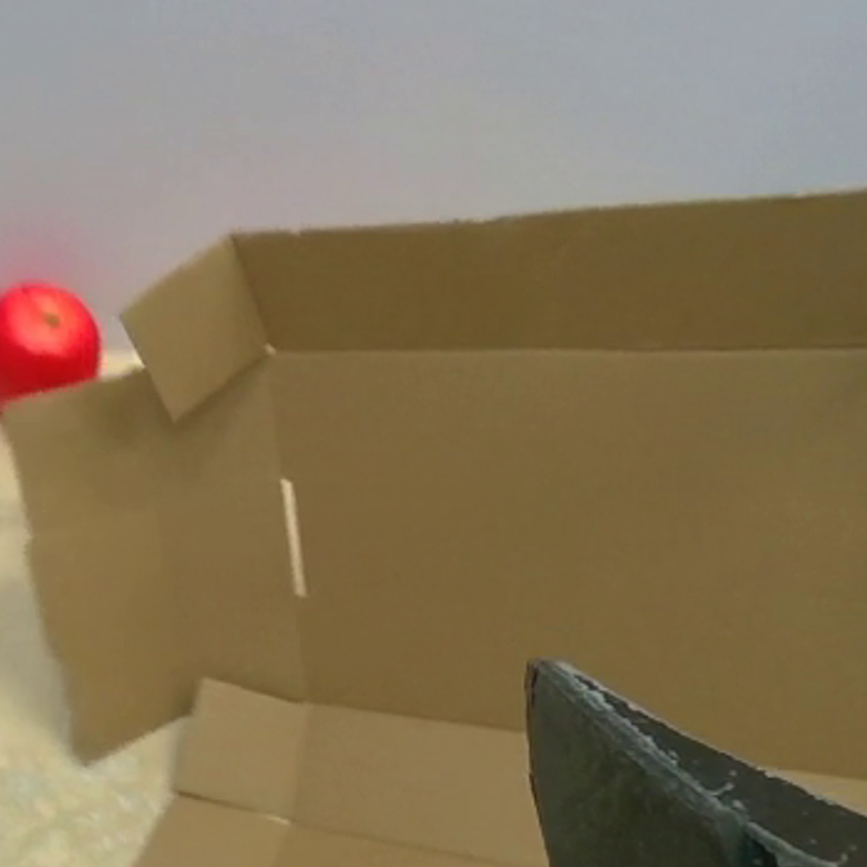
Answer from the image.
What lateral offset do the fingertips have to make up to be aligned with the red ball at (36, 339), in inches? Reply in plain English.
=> It's 5.3 inches left.
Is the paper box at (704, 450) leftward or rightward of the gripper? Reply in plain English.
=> Confirmed: right.
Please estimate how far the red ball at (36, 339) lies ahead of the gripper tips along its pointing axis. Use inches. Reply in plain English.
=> 14.1 inches along the approach axis.
